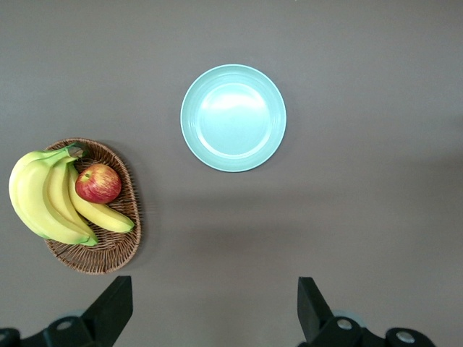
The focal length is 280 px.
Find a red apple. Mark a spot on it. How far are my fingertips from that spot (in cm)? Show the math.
Where the fingertips would meet: pixel (216, 282), depth ~ 16.4 cm
Red apple: pixel (98, 184), depth ~ 49.9 cm
Ahead = object depth - fingertip depth = 49.9 - 16.4 = 33.5 cm
Right of the fingertips ~ -23.1 cm
Down from the fingertips ~ -4.8 cm
Total distance = sqrt(ahead**2 + right**2 + down**2) = sqrt(33.5**2 + (-23.1)**2 + (-4.8)**2) = 41.0 cm
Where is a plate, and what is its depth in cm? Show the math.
Position in the image: (234, 111)
Opposite edges: (233, 64), (233, 171)
Size in pixels = 171 - 64 = 107 px
Real size ~ 19.8 cm
Distance from the camera = focal length * real size / size in pixels = 280 * 19.8 / 107 = 51.8 cm
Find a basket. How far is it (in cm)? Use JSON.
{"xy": [114, 249], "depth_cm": 57.9}
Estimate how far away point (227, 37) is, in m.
0.525
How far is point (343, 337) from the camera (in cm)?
9.7
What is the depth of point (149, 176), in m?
0.566
